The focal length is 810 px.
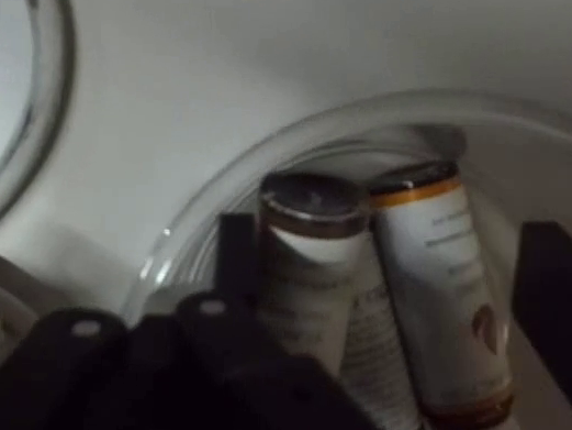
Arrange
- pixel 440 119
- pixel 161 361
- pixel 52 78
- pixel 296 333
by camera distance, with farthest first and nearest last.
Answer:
pixel 440 119 > pixel 52 78 > pixel 296 333 > pixel 161 361

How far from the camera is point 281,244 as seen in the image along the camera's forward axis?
162 mm

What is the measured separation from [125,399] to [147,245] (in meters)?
0.100

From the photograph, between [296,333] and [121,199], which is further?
[121,199]

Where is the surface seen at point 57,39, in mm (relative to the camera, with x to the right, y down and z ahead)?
(-57, -44, 196)

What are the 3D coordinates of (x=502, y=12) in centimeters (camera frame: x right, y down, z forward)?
(5.8, -5.5, 21.9)

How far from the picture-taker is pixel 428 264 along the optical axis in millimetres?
179

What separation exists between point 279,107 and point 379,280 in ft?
0.192

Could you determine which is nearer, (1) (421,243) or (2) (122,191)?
(1) (421,243)

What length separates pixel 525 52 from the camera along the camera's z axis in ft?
0.727

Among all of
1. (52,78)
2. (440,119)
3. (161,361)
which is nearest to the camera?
(161,361)

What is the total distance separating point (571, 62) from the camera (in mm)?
224

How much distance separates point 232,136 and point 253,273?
0.262 feet

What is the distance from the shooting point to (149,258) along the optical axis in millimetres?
212

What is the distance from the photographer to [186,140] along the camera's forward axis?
0.210 meters

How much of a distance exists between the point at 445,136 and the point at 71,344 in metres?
0.138

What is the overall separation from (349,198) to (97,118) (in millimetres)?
75

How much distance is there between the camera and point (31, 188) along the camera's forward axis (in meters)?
0.205

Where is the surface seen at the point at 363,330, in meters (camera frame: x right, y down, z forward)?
(0.017, 0.025, 0.177)

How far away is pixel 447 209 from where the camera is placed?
0.181 metres

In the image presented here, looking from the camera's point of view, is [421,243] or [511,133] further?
[511,133]

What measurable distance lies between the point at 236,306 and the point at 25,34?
111 mm

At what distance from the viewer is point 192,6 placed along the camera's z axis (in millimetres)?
205
